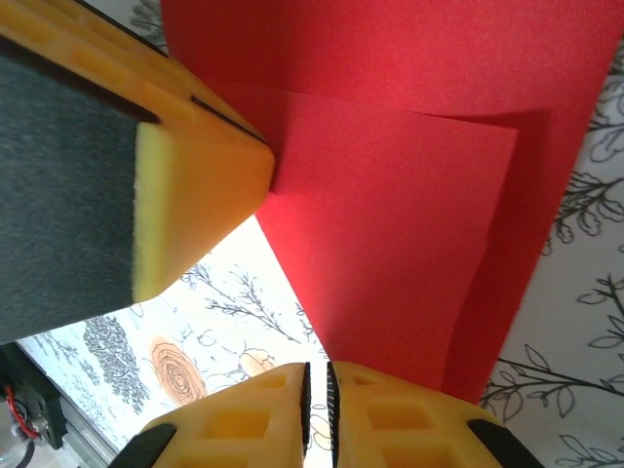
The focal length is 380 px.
The segment joining the surface at (432,130) and the surface at (337,77) has a length of 2.2 cm.
The direct distance between the surface at (542,141) and the surface at (127,43) works out to 8.4 cm.
Looking through the camera, the surface at (337,77) is about 7.7 cm away.
The surface at (432,130) lies at roughly 7.0 cm from the camera.
